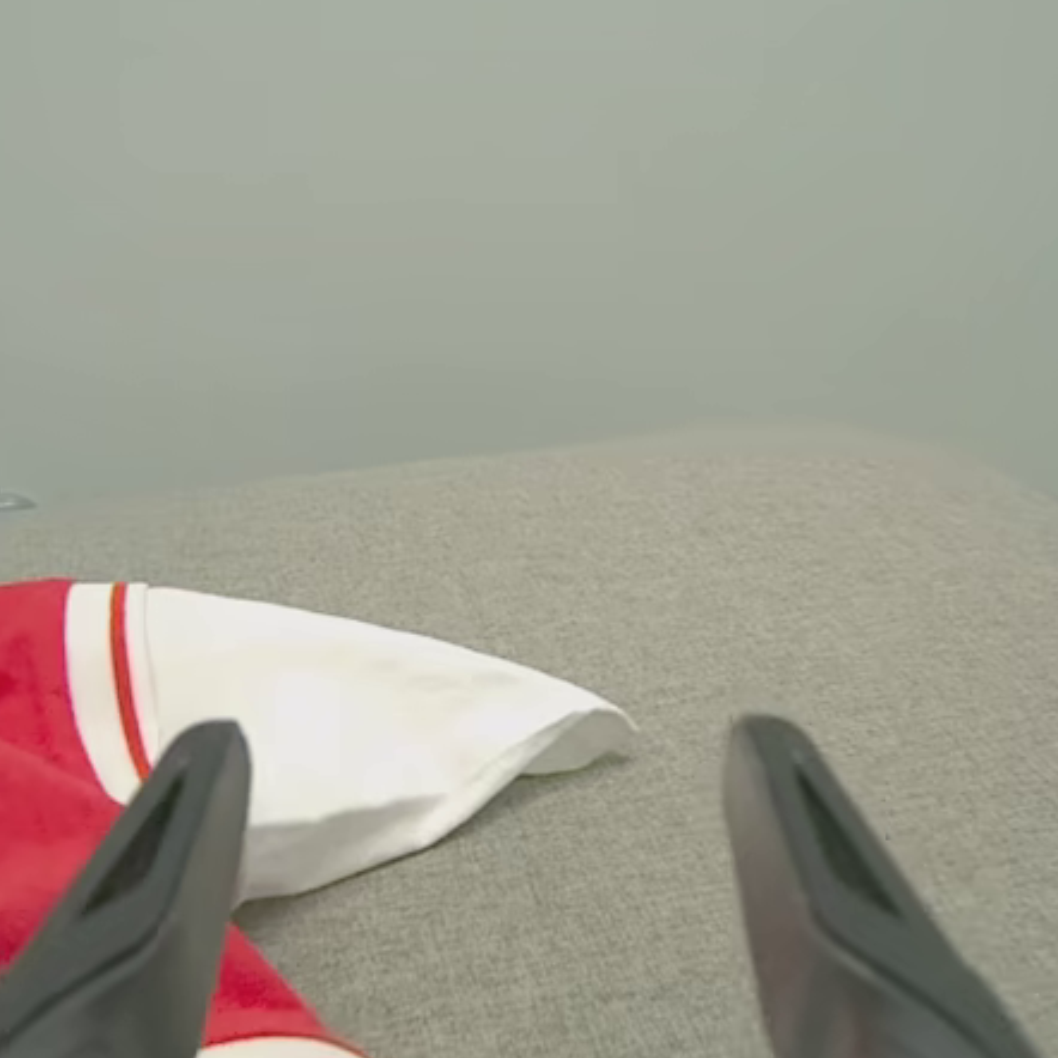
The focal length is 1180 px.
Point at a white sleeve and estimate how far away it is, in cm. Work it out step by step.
Position in the image: (396, 724)
Edge pixels: (306, 889), (359, 623)
Size in pixels = √((359 − 306)² + (889 − 623)²) = 271 px
Physical size ≈ 6.7 cm
Distance = focal length × physical size ÷ size in pixels = 1180 × 6.7 ÷ 271 = 29.2 cm
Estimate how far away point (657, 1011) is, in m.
0.233
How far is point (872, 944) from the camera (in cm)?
7.9
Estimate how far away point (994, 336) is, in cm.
91.0
